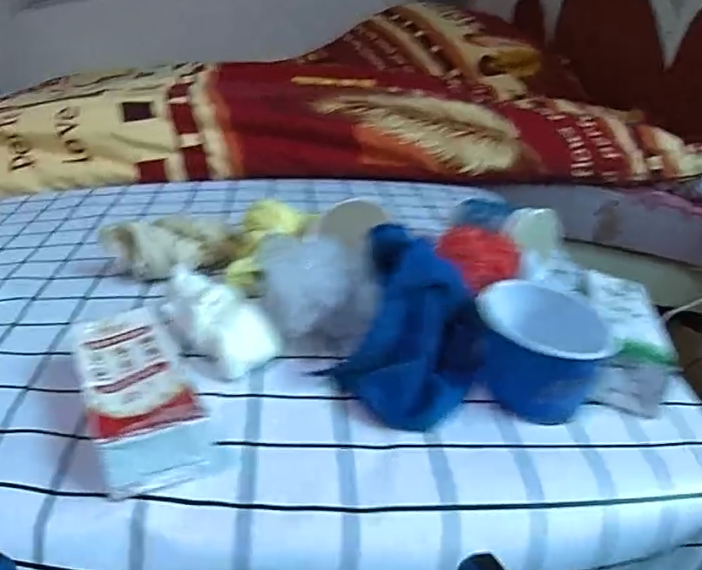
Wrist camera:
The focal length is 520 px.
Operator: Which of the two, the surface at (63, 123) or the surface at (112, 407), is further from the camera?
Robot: the surface at (63, 123)
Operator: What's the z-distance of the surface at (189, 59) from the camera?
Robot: approx. 190.3 cm
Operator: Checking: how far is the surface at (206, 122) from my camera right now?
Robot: approx. 65.8 cm
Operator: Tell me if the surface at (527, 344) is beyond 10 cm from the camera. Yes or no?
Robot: yes
